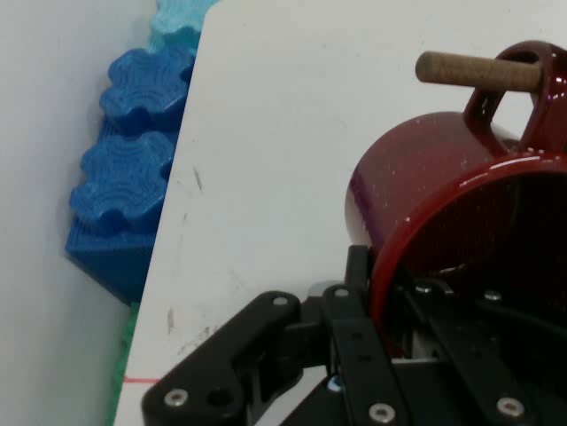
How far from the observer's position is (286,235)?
0.49 meters

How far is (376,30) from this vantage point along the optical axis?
0.61 m

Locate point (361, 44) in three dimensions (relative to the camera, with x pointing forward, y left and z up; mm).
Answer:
(607, -87, 189)

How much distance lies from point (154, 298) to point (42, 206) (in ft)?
0.68

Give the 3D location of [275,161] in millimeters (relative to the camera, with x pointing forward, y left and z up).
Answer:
(542, 9, 52)

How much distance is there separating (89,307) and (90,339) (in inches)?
1.54

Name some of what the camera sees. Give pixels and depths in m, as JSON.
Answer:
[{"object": "wooden peg", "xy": [473, 71], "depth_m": 0.168}]

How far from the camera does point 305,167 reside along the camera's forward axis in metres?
0.53

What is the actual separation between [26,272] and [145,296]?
0.555ft

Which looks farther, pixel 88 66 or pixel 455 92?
pixel 88 66

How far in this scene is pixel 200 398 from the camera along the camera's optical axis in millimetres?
106

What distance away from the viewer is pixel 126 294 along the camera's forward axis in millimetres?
729

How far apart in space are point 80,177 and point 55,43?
16.0cm

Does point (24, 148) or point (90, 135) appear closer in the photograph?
point (24, 148)

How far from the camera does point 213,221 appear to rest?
1.696ft

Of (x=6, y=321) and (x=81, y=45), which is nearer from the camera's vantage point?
(x=6, y=321)

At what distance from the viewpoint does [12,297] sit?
55.0cm

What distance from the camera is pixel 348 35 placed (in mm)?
620
